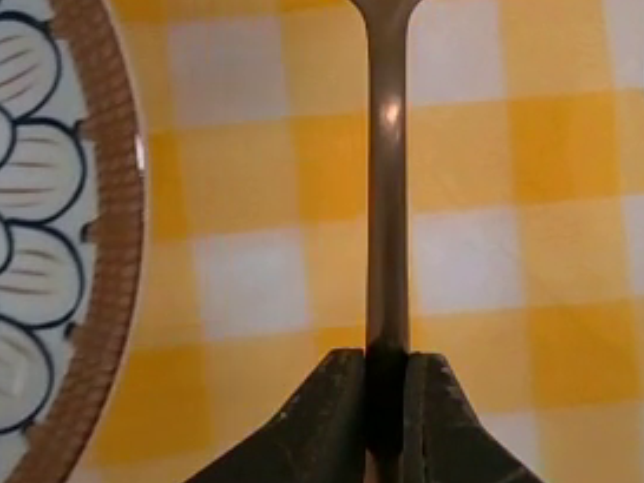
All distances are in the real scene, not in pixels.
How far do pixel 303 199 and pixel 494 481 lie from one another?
0.464ft

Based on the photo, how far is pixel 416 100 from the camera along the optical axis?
22.4 centimetres

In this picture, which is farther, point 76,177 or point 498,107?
point 498,107

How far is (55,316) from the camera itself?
19.9cm

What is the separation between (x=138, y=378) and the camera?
0.219 metres

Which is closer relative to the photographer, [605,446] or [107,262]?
[107,262]

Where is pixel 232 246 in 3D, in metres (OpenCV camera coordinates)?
(-0.020, 0.001, 0.222)

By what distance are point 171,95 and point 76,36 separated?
30 mm

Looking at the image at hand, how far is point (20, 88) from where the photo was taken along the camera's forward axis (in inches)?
8.06

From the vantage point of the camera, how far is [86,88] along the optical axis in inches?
7.67

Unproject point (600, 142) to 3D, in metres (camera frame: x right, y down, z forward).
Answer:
(0.068, -0.024, 0.219)

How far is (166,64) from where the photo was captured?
21.8 centimetres

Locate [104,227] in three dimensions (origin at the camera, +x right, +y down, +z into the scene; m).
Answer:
(-0.043, -0.003, 0.193)

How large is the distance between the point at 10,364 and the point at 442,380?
114 mm

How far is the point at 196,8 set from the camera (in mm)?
218

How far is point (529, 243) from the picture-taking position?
0.725ft

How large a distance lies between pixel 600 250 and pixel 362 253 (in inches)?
2.28

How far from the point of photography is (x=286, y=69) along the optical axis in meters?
0.221

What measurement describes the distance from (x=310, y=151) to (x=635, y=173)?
0.079 metres

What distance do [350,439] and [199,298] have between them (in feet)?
0.371

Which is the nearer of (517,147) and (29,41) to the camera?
(29,41)
